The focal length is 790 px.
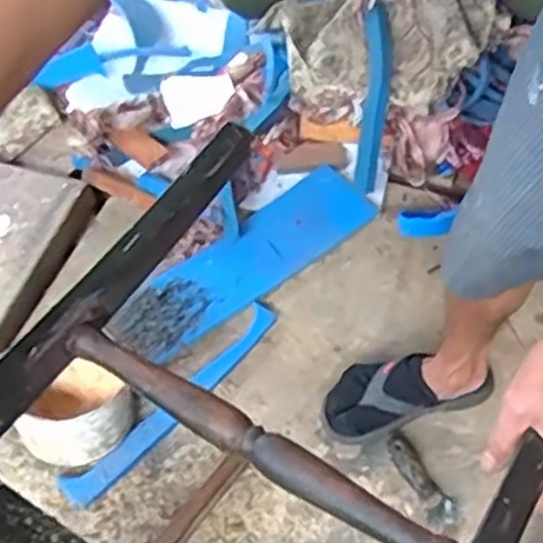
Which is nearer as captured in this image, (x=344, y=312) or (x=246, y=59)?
(x=344, y=312)

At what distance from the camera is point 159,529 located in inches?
42.78

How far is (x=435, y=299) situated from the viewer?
4.293 feet

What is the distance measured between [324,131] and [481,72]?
0.312 meters

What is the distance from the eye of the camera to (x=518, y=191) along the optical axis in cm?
68.7

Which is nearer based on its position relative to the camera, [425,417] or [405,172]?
[425,417]

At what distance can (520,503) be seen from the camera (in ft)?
1.623

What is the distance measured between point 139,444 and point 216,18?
1.057 m

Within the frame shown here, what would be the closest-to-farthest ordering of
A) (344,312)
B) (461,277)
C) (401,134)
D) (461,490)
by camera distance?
(461,277), (461,490), (344,312), (401,134)

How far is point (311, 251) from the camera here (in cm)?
137.9

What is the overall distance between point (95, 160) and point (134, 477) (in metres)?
0.606

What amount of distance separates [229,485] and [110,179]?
631 millimetres

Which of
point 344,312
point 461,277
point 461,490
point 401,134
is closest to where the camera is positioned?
point 461,277

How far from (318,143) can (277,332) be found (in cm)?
41.7

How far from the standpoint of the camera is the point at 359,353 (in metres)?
1.257

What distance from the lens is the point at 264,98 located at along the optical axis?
4.656 ft

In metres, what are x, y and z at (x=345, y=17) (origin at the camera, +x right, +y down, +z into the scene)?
(0.127, -0.435, 1.341)

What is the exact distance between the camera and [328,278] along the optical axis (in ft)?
4.436

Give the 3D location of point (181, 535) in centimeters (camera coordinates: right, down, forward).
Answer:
(-11.4, 33.7, 102.6)

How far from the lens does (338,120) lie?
146.7cm

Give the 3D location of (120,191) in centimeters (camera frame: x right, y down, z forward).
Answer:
(-27.3, -14.6, 144.2)

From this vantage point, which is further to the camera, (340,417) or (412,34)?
(412,34)

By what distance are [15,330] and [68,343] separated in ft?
2.451
